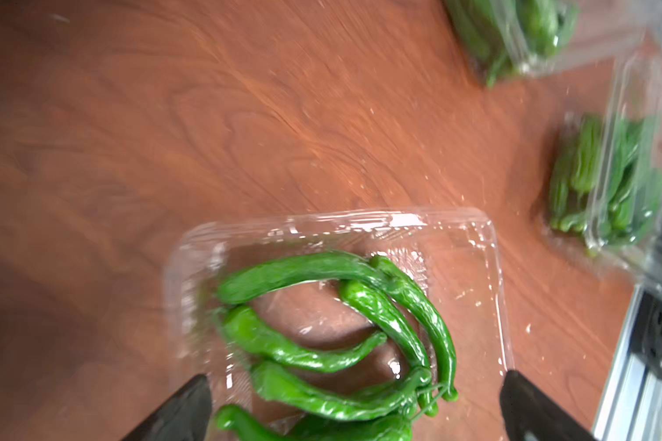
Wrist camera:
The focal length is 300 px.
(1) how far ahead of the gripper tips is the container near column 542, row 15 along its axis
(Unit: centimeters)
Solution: 20
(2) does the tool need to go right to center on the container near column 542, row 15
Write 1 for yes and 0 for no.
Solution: 1
